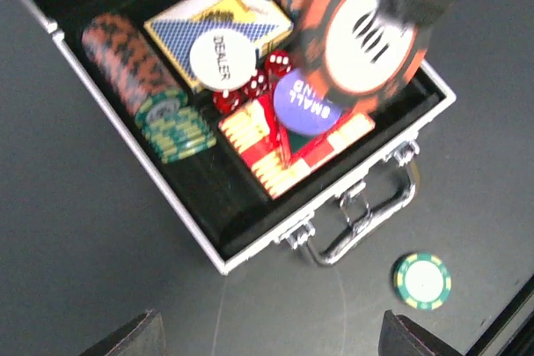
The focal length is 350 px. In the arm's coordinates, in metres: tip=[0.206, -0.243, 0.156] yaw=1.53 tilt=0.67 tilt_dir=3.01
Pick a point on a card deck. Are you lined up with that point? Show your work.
Card deck: pixel (183, 21)
Where the gripper would land, going straight down: (257, 308)
Error right in the image ≈ -0.058 m
Error up in the image ≈ 0.205 m
Image right, in the arm's axes = (cos(yaw), sin(yaw)) = (cos(1.53), sin(1.53)) = (0.041, 0.999)
Image up, in the arm's axes = (-sin(yaw), cos(yaw)) = (-0.999, 0.041)
Move = error right × image right + error up × image up = -0.058 × (0.041, 0.999) + 0.205 × (-0.999, 0.041) = (-0.207, -0.050) m
Target = tip + move = (0.206, -0.243) + (-0.207, -0.050) = (-0.001, -0.293) m
Length of the move = √((-0.207)² + (-0.050)²) = 0.213 m
Lined up (within 0.02 m)? 0.213 ≥ 0.02, so no
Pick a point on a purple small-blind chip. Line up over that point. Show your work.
Purple small-blind chip: pixel (303, 99)
Where the gripper would land, going straight down: (257, 308)
Error right in the image ≈ 0.027 m
Error up in the image ≈ 0.137 m
Image right, in the arm's axes = (cos(yaw), sin(yaw)) = (cos(1.53), sin(1.53)) = (0.041, 0.999)
Image up, in the arm's axes = (-sin(yaw), cos(yaw)) = (-0.999, 0.041)
Move = error right × image right + error up × image up = 0.027 × (0.041, 0.999) + 0.137 × (-0.999, 0.041) = (-0.136, 0.033) m
Target = tip + move = (0.206, -0.243) + (-0.136, 0.033) = (0.070, -0.210) m
Length of the move = √((-0.136)² + 0.033²) = 0.140 m
Lined up to begin with (within 0.02 m)? 0.140 ≥ 0.02, so no
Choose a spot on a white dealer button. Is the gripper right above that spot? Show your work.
White dealer button: pixel (221, 55)
Where the gripper would land, going straight down: (257, 308)
Error right in the image ≈ -0.029 m
Error up in the image ≈ 0.175 m
Image right, in the arm's axes = (cos(yaw), sin(yaw)) = (cos(1.53), sin(1.53)) = (0.041, 0.999)
Image up, in the arm's axes = (-sin(yaw), cos(yaw)) = (-0.999, 0.041)
Move = error right × image right + error up × image up = -0.029 × (0.041, 0.999) + 0.175 × (-0.999, 0.041) = (-0.176, -0.022) m
Target = tip + move = (0.206, -0.243) + (-0.176, -0.022) = (0.030, -0.265) m
Length of the move = √((-0.176)² + (-0.022)²) = 0.177 m
Lined up (within 0.02 m)? 0.177 ≥ 0.02, so no
